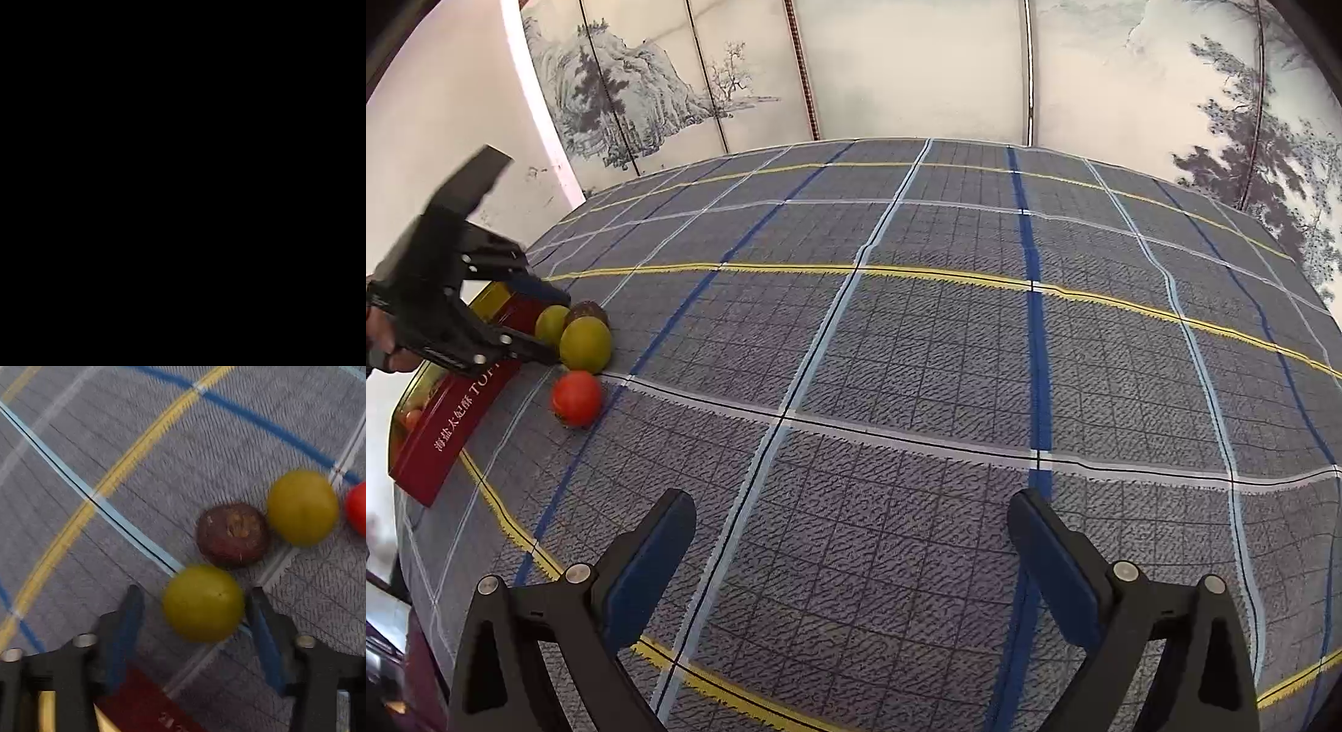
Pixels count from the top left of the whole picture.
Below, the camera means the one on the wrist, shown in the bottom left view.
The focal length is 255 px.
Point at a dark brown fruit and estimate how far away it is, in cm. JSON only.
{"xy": [233, 535], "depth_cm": 11.1}
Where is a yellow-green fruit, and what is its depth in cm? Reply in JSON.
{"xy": [203, 604], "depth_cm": 9.8}
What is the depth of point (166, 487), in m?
0.147
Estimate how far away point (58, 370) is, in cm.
20.0
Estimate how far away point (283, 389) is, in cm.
15.3
